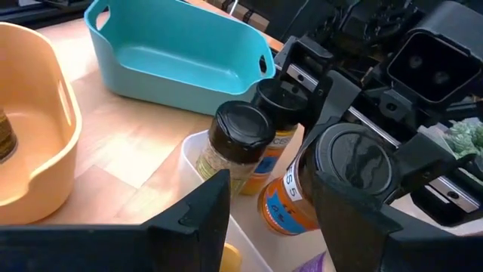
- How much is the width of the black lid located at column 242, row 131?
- 4.1 cm
